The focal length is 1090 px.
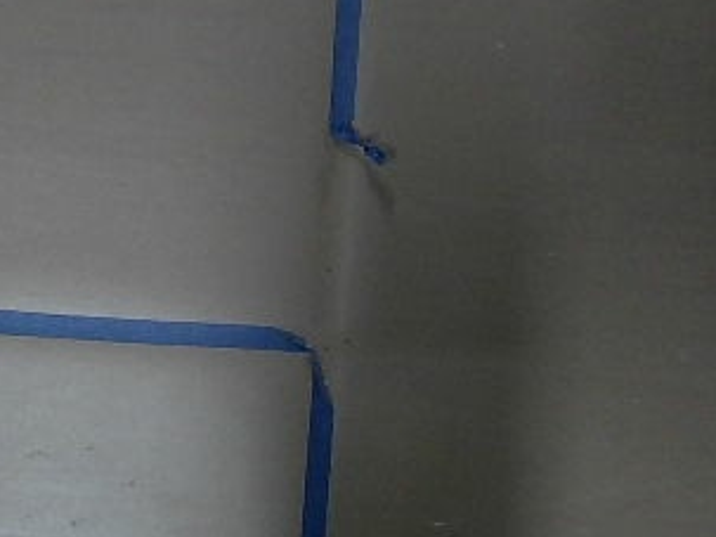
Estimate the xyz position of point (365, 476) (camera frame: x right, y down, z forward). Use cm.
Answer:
(0.3, 8.7, 45.4)

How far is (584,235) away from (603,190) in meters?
0.020

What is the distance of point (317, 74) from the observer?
1.460 ft

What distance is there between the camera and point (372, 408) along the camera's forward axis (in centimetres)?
45.3

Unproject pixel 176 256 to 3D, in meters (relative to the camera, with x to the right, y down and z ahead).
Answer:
(-0.074, -0.005, 0.443)

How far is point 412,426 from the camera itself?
45.5cm

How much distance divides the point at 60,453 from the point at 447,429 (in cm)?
16.2

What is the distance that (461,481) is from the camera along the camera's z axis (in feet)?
1.504

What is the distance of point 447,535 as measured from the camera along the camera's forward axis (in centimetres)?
45.9

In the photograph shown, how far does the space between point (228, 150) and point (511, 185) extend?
116 millimetres

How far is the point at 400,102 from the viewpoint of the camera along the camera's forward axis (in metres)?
0.448

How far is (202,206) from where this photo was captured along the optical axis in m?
0.443

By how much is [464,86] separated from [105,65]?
0.475ft

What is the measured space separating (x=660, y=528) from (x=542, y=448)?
0.061 meters

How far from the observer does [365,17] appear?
446mm

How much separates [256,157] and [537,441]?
0.165 meters

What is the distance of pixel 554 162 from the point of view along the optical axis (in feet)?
1.493

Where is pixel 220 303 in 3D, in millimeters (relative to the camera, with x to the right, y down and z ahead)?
(-56, 15, 446)
